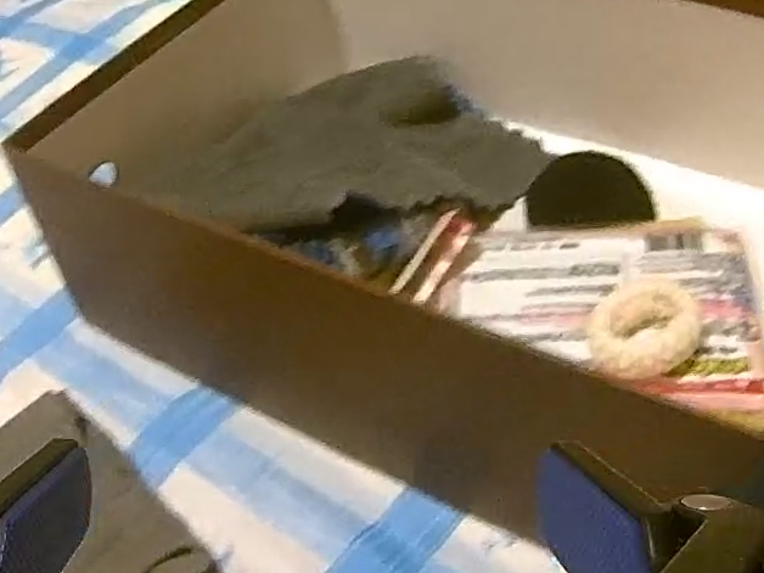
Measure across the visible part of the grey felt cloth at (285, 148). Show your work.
Actual size ≈ 20.3 cm
Endpoints: (156, 161), (509, 128)
Size in the image = √((509 − 156)² + (161 − 128)²) = 355 px
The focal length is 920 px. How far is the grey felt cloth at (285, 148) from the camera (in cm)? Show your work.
Distance from the camera = focal length × actual size / size in the image = 920 × 20.3 / 355 = 52.6 cm
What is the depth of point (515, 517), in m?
0.333
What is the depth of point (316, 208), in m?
0.396
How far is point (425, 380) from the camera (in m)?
0.305
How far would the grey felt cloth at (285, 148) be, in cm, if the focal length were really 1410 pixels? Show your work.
Distance from the camera = focal length × actual size / size in the image = 1410 × 20.3 / 355 = 80.6 cm
